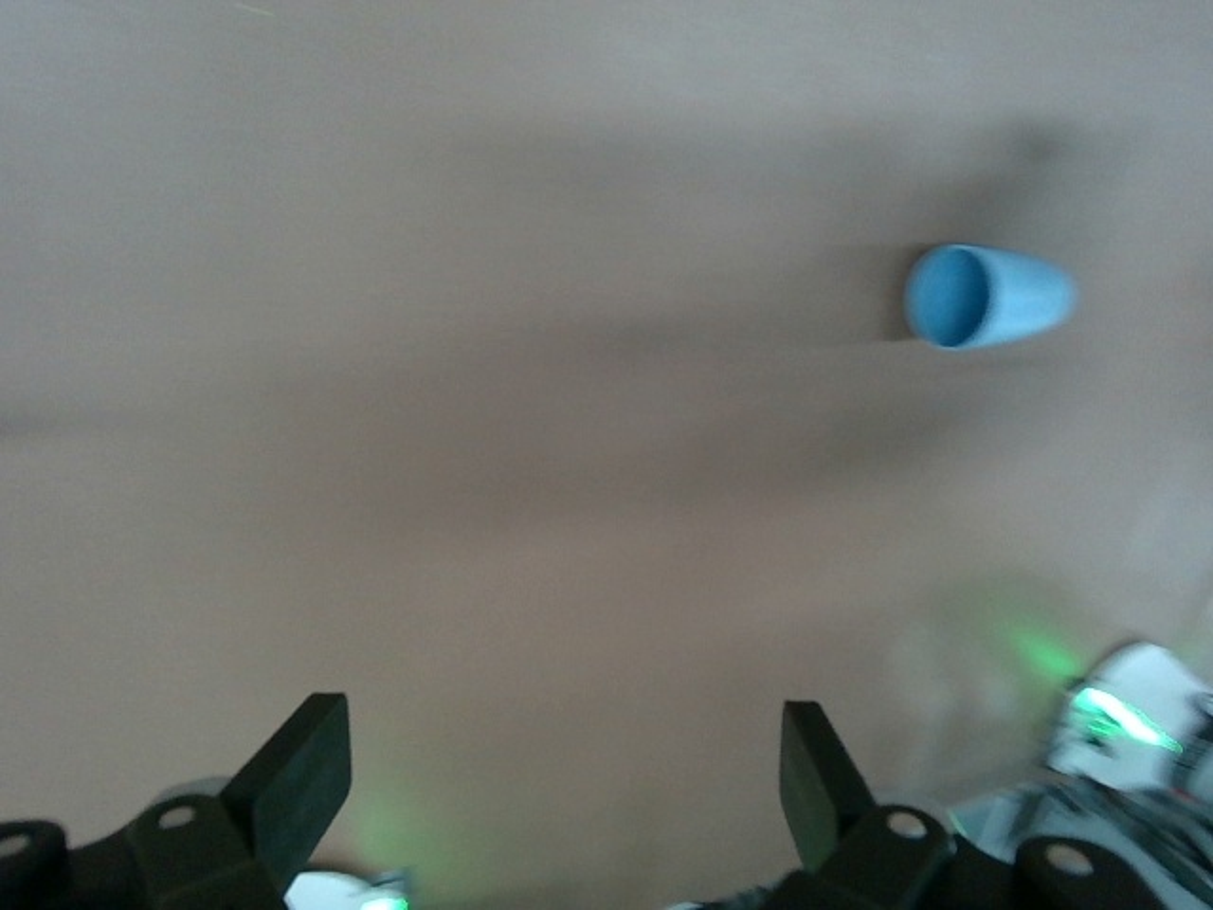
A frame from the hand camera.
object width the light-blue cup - 0.069m
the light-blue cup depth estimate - 0.565m
